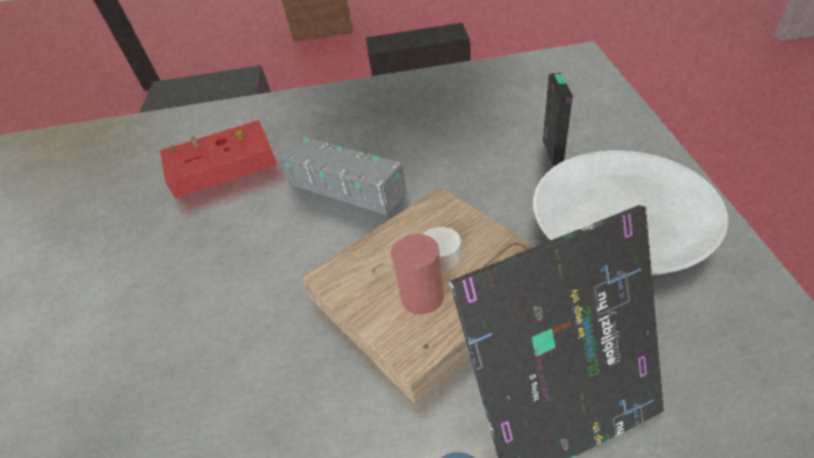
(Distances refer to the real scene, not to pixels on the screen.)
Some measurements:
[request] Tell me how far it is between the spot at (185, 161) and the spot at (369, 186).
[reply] 26.7 cm
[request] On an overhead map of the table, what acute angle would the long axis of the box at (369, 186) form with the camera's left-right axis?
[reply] 31°
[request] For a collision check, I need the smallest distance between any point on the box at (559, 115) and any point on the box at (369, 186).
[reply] 17.9 cm
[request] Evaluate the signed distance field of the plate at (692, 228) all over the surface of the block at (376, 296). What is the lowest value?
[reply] 2.4 cm
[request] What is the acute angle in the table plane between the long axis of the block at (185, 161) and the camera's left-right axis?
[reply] 23°
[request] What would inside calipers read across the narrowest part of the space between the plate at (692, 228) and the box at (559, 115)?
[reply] 1.6 cm
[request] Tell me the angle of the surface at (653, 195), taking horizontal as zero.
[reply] 0°
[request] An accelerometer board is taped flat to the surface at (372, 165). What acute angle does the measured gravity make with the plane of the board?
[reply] 90°
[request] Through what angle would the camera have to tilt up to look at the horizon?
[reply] 43°
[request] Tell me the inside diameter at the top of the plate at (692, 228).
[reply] 18.5 cm
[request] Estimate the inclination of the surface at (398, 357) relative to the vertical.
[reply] 90°
